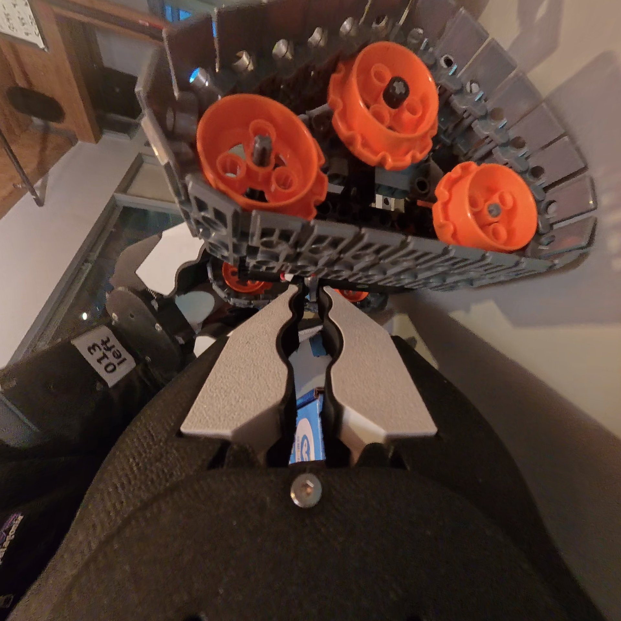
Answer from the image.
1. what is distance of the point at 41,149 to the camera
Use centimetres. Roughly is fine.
Maybe 282 cm.
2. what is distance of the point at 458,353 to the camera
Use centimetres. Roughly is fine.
Maybe 13 cm.
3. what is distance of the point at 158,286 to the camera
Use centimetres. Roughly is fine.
Maybe 17 cm.
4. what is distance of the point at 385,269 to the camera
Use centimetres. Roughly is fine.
Maybe 8 cm.
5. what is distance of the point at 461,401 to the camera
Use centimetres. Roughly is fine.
Maybe 7 cm.
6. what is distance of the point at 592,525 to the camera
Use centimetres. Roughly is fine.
Maybe 8 cm.
